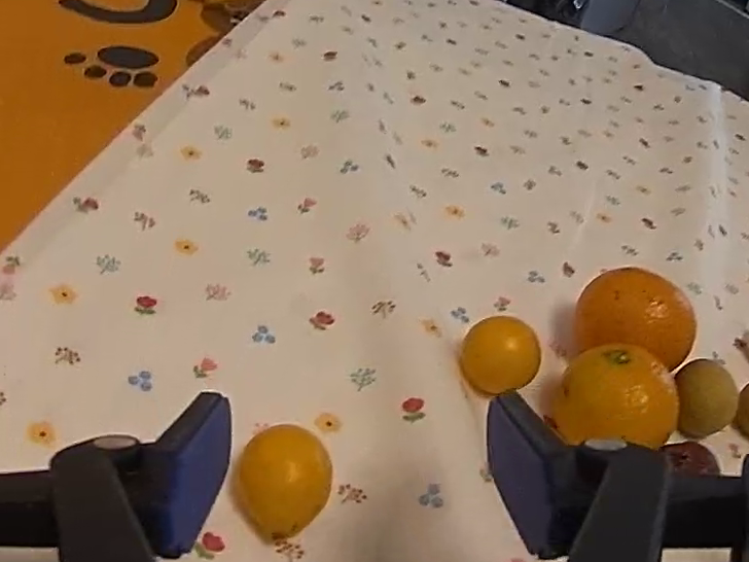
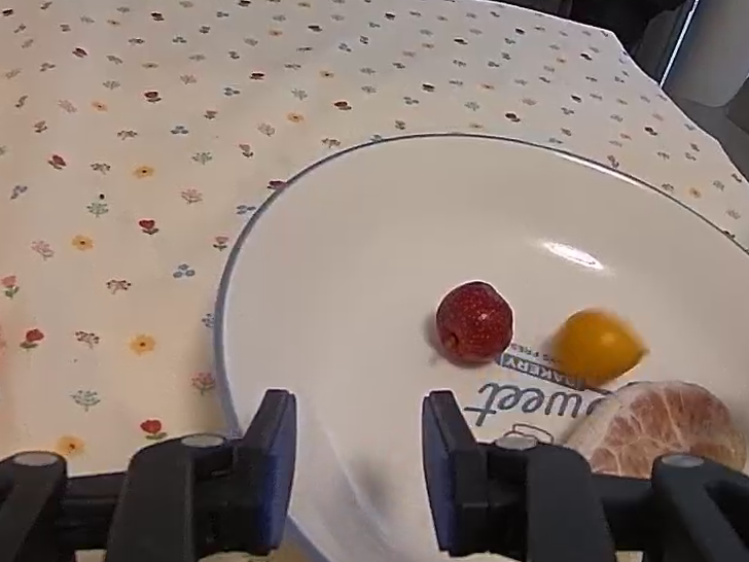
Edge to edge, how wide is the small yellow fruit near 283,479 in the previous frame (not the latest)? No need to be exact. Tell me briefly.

Maybe 28 mm.

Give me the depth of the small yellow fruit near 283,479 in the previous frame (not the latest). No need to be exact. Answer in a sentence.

It's 180 mm away.

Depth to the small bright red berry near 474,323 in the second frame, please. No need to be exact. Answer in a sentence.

Its depth is about 234 mm.

